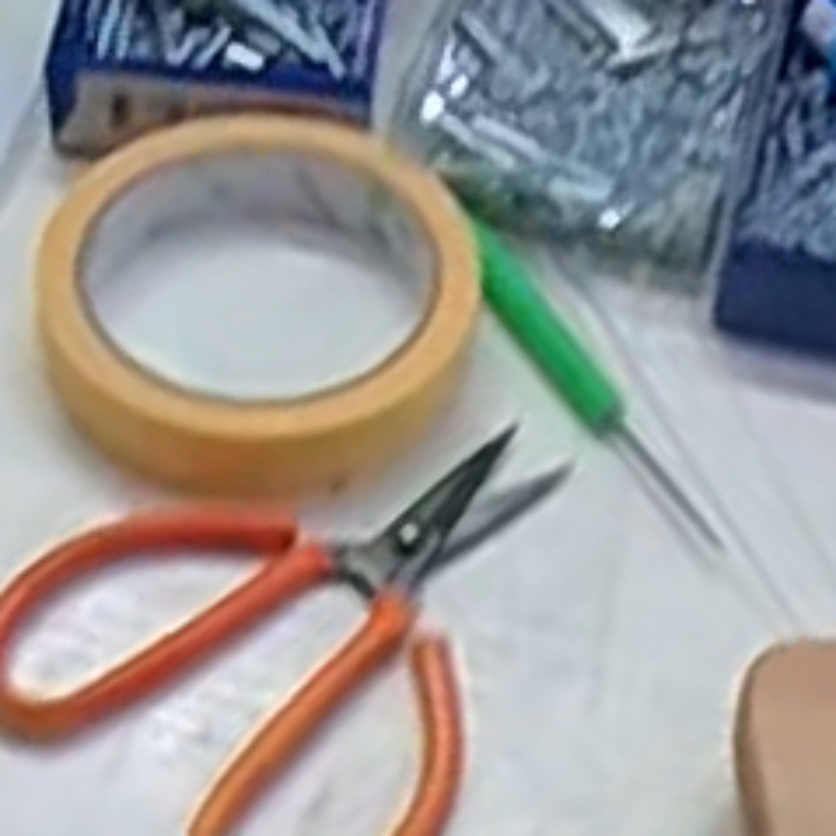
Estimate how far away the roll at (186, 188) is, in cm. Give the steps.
Edges: (32, 307), (482, 307)
Real span ≈ 9.9 cm
Span in pixels = 482 - 32 = 450 px
Focal length ≈ 2310 px
Depth = focal length * real span / span in pixels = 2310 * 9.9 / 450 = 50.8 cm
